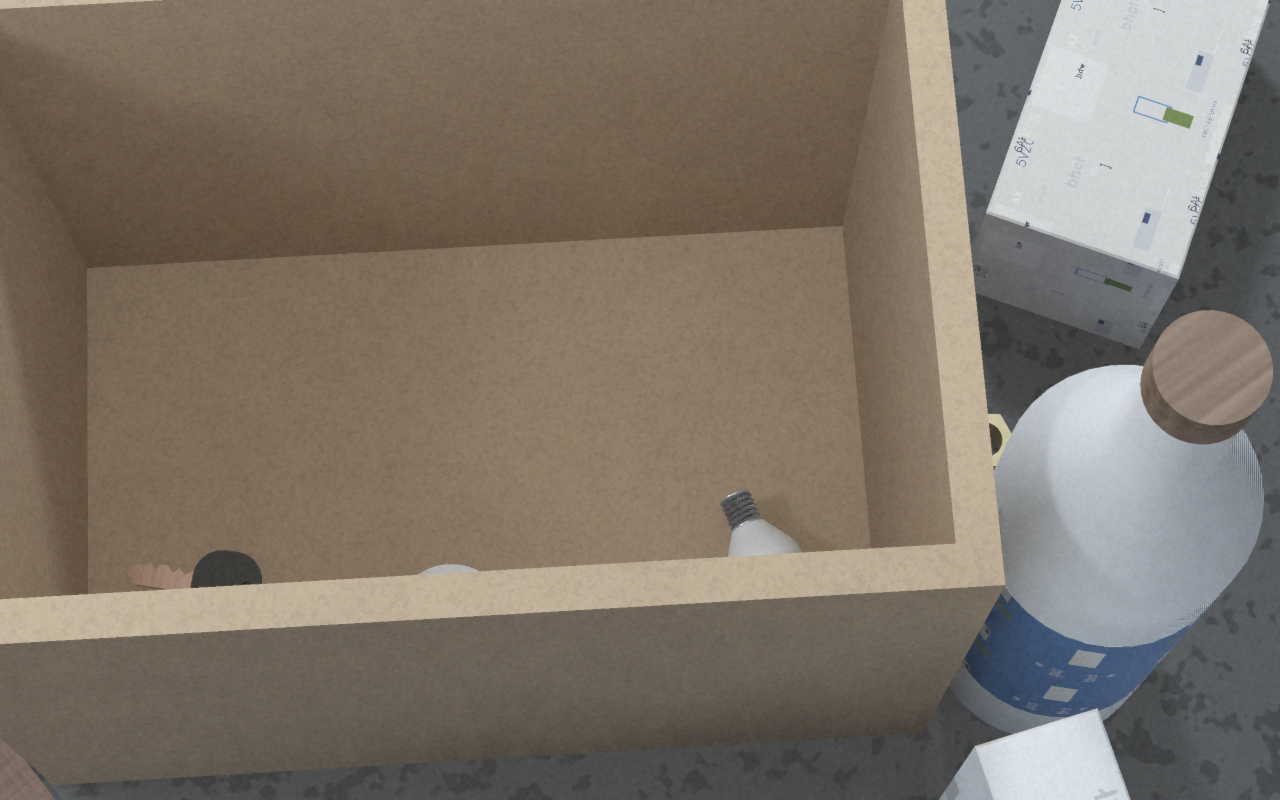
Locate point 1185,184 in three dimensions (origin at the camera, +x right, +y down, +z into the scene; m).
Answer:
(0.185, -0.073, 0.949)

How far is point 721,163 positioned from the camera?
37.67 inches

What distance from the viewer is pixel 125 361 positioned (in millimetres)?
1005

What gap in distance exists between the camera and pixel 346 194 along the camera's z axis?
96.3 centimetres

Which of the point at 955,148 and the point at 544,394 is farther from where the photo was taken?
the point at 544,394

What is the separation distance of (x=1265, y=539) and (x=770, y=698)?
0.689ft

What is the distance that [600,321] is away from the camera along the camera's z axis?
3.316 feet

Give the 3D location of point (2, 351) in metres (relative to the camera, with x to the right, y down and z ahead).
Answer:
(-0.195, -0.015, 0.855)

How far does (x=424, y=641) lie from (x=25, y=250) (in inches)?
8.48

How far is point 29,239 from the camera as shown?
35.79 inches

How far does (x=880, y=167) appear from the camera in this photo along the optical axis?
0.891 m

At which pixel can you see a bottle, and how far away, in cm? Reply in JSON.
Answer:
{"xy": [1119, 523], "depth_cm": 76.3}

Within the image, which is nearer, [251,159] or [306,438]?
[251,159]

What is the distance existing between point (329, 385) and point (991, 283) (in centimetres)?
24.0

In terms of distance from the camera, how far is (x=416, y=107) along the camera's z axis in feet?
2.937

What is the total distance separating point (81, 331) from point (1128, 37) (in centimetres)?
38.2

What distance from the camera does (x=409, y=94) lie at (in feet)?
2.904

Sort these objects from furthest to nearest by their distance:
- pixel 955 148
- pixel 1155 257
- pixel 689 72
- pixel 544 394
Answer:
pixel 544 394, pixel 1155 257, pixel 689 72, pixel 955 148
